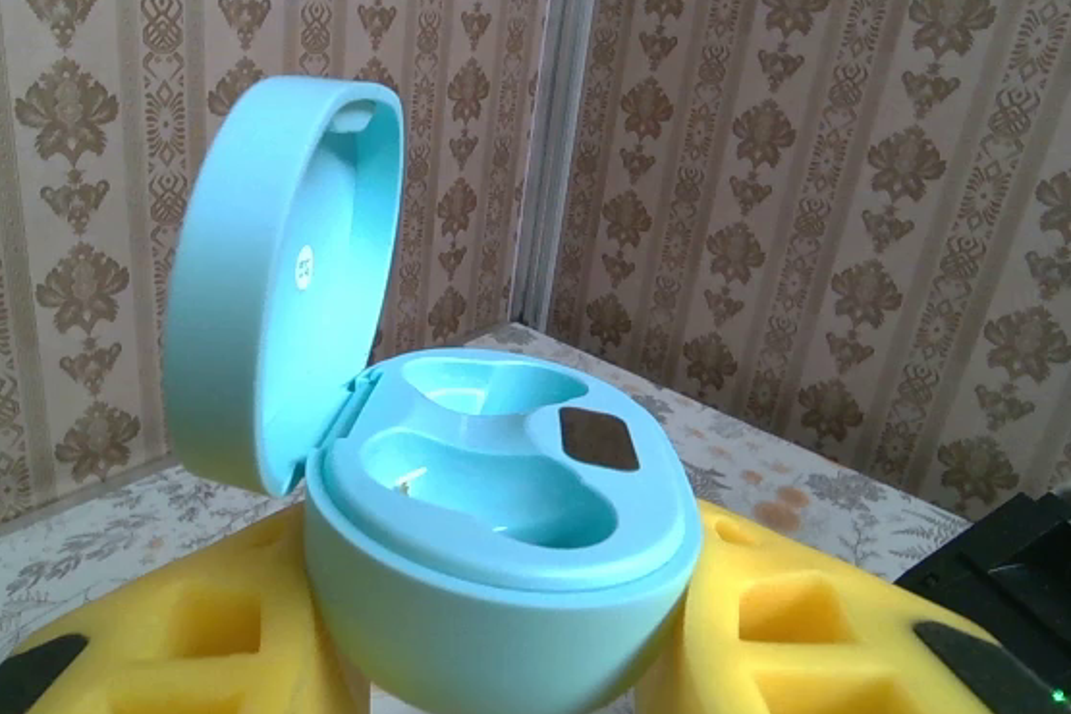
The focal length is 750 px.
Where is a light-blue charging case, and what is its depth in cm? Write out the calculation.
Position in the image: (473, 523)
Edges: (203, 171), (618, 691)
Apparent span = √((618 − 203)² + (691 − 171)²) = 665 px
Real span ≈ 6.2 cm
Depth = focal length × real span / apparent span = 750 × 6.2 / 665 = 7.0 cm
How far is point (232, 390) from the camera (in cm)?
6.9
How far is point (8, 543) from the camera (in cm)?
53.2
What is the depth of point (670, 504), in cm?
7.6
